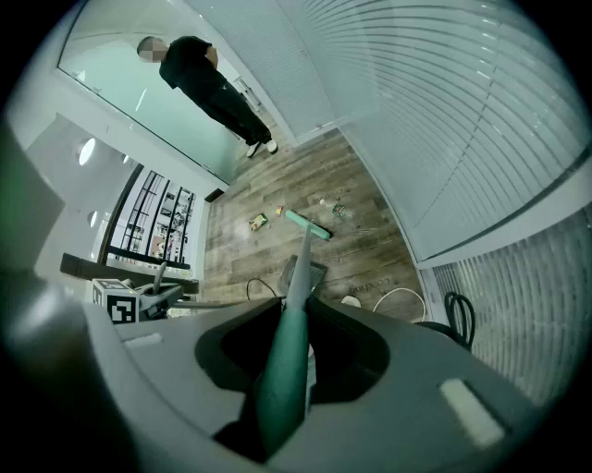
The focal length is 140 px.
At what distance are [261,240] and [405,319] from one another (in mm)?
1012

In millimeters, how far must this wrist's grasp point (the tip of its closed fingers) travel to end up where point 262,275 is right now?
889

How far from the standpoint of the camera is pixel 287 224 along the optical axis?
0.963m

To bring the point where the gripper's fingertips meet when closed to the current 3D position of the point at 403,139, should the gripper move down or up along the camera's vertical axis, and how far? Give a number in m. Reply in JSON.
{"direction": "up", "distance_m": 0.364}

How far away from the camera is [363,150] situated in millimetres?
789

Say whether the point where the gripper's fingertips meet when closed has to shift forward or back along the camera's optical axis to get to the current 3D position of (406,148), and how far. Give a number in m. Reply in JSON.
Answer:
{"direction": "forward", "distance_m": 0.247}

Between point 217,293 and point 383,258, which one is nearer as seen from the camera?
point 383,258

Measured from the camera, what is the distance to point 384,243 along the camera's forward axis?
0.656m

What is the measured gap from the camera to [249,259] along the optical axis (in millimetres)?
1029

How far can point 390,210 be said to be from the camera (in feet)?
2.240

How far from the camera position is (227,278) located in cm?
108.3

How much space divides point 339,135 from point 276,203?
799mm

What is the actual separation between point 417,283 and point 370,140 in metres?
0.764

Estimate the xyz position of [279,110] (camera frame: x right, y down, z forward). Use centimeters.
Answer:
(-13.3, -96.1, 88.0)

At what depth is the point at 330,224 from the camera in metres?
0.822

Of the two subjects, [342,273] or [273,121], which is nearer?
[342,273]

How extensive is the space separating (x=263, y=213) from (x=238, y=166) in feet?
3.145

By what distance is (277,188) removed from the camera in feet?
3.671

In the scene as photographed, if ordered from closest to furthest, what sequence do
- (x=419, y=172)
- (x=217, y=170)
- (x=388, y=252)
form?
(x=419, y=172) → (x=388, y=252) → (x=217, y=170)

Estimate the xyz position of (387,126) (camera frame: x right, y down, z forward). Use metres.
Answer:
(0.342, -0.404, 0.394)

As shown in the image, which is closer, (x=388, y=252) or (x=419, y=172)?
(x=419, y=172)

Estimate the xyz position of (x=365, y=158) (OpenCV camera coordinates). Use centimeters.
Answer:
(45.7, -49.1, 80.2)

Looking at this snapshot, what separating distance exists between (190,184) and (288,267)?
1460 mm

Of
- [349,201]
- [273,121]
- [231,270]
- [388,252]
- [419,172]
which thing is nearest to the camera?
[419,172]

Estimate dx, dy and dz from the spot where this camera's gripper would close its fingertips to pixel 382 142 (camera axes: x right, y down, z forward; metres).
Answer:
(0.388, -0.453, 0.390)

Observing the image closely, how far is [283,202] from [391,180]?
2.397 ft

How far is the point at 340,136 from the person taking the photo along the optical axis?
100.4cm
